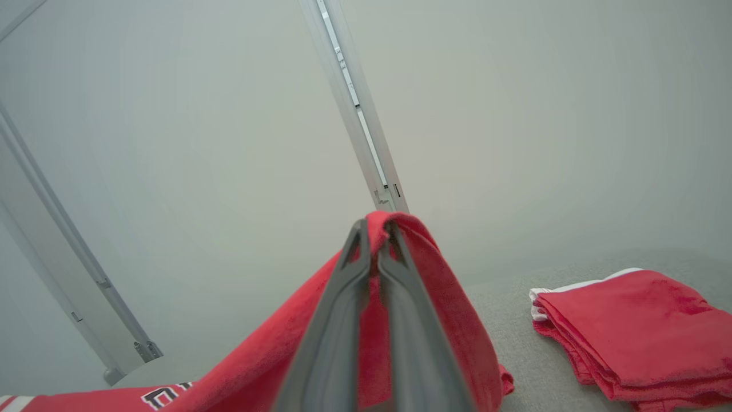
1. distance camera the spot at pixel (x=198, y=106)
About 27.6 inches
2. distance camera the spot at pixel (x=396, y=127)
About 25.7 inches
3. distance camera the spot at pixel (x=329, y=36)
About 24.1 inches
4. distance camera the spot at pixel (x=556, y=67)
About 21.9 inches
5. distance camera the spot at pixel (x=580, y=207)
About 24.8 inches
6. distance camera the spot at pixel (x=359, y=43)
About 24.1 inches
